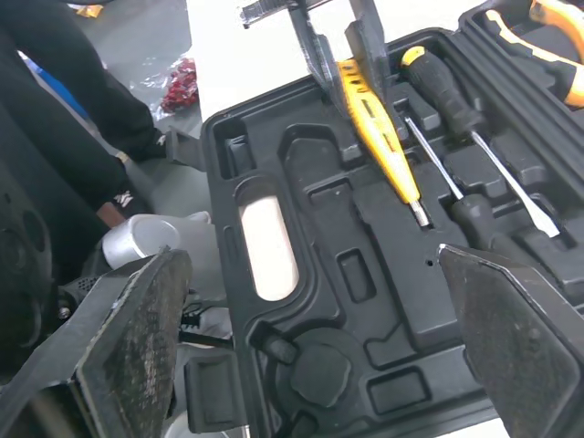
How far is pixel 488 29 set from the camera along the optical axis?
0.768ft

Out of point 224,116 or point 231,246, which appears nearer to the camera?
point 231,246

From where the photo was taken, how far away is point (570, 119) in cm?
18.4

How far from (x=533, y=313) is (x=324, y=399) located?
120 millimetres

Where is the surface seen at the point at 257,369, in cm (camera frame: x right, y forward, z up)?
(-1.5, 16.6, -6.9)

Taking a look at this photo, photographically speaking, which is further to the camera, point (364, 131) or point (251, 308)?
point (364, 131)

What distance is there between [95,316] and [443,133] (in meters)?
0.216

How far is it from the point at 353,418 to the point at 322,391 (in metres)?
0.017

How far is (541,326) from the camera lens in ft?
0.199

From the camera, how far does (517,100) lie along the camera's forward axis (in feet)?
0.658

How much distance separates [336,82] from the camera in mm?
216

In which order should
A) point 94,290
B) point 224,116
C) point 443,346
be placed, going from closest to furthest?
point 94,290
point 443,346
point 224,116

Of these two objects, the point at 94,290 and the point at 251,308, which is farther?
the point at 251,308

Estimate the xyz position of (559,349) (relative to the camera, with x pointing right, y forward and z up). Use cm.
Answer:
(4.4, 5.7, -2.1)

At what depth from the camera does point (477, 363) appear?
0.270ft

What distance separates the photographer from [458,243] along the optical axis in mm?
176

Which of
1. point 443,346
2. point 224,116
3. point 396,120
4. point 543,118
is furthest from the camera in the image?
point 224,116

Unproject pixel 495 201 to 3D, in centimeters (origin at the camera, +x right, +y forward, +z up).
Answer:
(10.9, 18.7, 1.0)

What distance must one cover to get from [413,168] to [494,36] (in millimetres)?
114

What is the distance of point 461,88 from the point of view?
0.736 feet

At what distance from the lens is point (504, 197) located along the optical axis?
0.610 ft

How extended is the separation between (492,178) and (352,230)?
7.9 centimetres

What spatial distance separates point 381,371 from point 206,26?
1.268 ft
